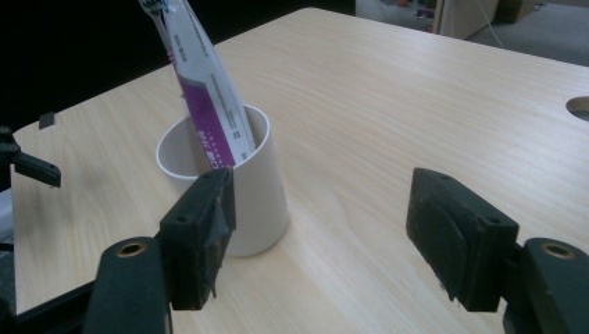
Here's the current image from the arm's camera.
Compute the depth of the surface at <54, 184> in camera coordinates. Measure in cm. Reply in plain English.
The distance from the camera to the surface at <54, 184> is 28.8 cm.
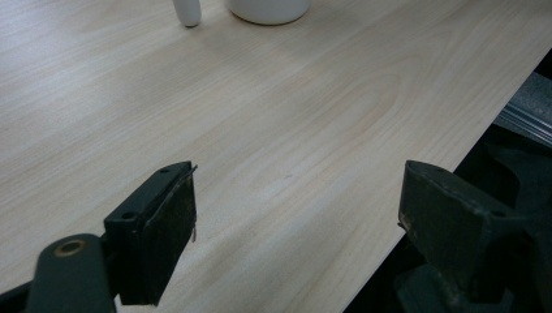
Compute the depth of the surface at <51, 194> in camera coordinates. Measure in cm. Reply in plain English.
The distance from the camera to the surface at <51, 194> is 13.4 cm.
